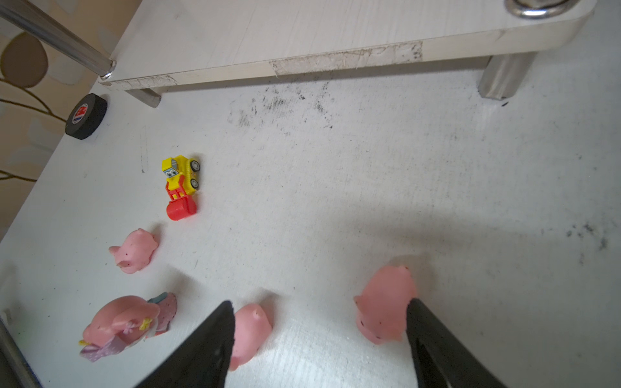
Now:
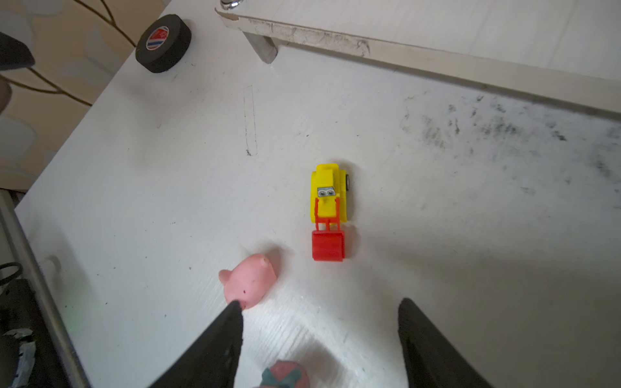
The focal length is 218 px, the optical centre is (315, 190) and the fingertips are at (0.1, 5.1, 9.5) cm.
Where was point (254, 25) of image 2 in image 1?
[120, 84]
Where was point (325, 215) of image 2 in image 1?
[173, 188]
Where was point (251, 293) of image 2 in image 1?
[131, 254]
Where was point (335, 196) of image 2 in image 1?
[179, 174]
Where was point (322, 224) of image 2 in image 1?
[175, 195]
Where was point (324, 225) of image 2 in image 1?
[176, 195]
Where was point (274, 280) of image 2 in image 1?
[155, 246]
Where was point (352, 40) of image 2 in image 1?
[164, 77]
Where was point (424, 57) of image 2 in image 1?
[195, 75]
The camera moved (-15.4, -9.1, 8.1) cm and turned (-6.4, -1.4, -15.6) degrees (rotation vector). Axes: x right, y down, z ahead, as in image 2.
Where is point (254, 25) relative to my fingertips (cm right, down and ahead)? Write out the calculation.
In image 1: (120, 84)
Lens distortion: small
Corrected for the turn = (120, 84) rotated by (6.4, 1.4, 15.6) degrees = (156, 3)
Disparity in x = 156 - 254 = -98 px
Pixels from centre = 156 - 315 = -159 px
Depth = (focal length * move right - pixels from centre * move ahead) / disparity = (218 * (-15.4) - (-159) * 8.1) / (-98) = (-3357.2 - (-1287.9)) / (-98) = -2069.3 / (-98) = 21.1 cm
Right of the camera ~ -5.9 cm
Down from the camera ~ -15.0 cm
From the fingertips = (right, down, depth) - fingertips = (-5.9, -15.0, 21.1) - (0.1, 5.1, 9.5) = (-6.0, -20.1, 11.6) cm
If I closed now, would that point be between the fingertips? no
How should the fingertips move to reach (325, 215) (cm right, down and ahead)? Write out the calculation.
In image 1: (173, 188)
Lens distortion: small
Corrected for the turn = (173, 188) rotated by (6.4, 1.4, 15.6) degrees = (187, 126)
Disparity in x = 187 - 325 = -138 px
Pixels from centre = 187 - 315 = -128 px
Depth = (focal length * move right - pixels from centre * move ahead) / disparity = (218 * (-15.4) - (-128) * 8.1) / (-138) = (-3357.2 - (-1036.8)) / (-138) = -2320.4 / (-138) = 16.8 cm
Right of the camera = (x - centre x) * depth / focal length = (325 - 315) * 16.8 / 218 = 0.8 cm
Down from the camera = (y - centre y) * depth / focal length = (215 - 190) * 16.8 / 218 = 1.9 cm
From the fingertips = (right, down, depth) - fingertips = (0.8, 1.9, 16.8) - (0.1, 5.1, 9.5) = (0.7, -3.2, 7.3) cm
If I closed now, would that point be between the fingertips? no
